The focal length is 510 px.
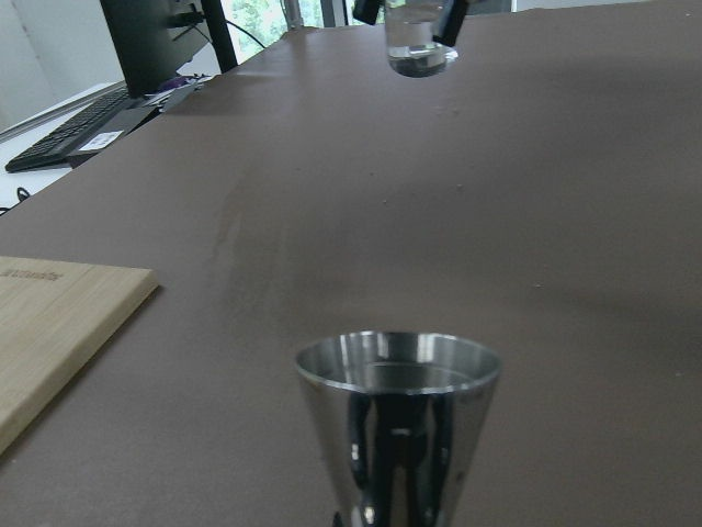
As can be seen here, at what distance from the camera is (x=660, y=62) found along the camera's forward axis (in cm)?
71.9

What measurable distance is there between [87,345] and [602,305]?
14.67 inches

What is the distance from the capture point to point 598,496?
24.6 cm

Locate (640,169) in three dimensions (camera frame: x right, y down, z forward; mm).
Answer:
(277, -93, 489)

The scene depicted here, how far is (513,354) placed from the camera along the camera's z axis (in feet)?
1.072

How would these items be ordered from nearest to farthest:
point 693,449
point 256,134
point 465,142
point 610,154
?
point 693,449, point 610,154, point 465,142, point 256,134

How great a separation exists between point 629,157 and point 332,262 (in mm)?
320

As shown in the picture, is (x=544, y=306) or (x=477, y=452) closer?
(x=477, y=452)

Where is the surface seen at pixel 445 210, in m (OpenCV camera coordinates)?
(0.089, -0.053, 0.481)

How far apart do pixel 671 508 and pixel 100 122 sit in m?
1.138

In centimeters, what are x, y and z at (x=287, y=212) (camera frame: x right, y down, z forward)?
(-6.5, -5.5, 52.2)

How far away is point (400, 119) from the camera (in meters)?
0.684

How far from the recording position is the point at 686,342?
1.028 feet

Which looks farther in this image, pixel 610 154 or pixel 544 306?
pixel 610 154

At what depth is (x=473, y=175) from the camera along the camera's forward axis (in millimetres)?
528

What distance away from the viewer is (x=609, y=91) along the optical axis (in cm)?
65.6

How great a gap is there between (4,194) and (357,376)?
102.0cm

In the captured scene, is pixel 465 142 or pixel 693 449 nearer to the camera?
pixel 693 449

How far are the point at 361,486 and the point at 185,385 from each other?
10.22 inches

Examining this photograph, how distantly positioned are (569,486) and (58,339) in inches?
14.00

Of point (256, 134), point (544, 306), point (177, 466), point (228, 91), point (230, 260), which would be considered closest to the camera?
point (177, 466)

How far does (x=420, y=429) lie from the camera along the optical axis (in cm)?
10.5

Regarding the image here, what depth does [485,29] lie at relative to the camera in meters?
1.010
